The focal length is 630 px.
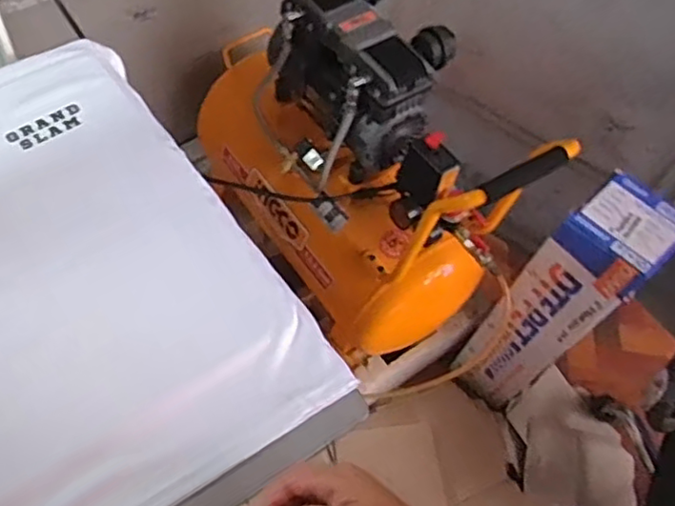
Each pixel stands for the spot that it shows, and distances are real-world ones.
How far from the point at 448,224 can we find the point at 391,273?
12.4 cm

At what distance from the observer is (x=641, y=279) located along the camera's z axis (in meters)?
1.08

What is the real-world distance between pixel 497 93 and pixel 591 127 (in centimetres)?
21.3

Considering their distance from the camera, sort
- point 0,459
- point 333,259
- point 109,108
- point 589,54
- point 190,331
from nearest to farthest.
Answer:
1. point 0,459
2. point 190,331
3. point 109,108
4. point 333,259
5. point 589,54

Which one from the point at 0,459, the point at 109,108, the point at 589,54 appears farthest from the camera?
the point at 589,54

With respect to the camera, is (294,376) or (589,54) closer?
(294,376)

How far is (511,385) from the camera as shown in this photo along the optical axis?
5.286 ft

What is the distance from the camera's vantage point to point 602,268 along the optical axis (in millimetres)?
1107

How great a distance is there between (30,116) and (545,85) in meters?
1.07

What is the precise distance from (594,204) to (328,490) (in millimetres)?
843

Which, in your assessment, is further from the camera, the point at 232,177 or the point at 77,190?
the point at 232,177

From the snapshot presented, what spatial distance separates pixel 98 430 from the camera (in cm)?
57.9

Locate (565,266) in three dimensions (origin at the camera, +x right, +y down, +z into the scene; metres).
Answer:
(0.390, 0.028, 1.156)

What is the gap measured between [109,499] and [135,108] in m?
0.45

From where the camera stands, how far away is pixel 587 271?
1.13m

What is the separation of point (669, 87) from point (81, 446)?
1208 millimetres

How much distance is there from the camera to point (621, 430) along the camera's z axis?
165.4cm

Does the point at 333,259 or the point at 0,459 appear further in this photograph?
the point at 333,259

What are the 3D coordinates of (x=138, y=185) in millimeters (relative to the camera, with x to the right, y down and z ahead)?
(-228, -76, 702)

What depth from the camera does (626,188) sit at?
115.6 centimetres

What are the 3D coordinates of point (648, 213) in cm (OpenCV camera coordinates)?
(50.7, -5.9, 112.4)

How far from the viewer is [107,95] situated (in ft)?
2.45

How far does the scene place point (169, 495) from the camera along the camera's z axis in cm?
55.2
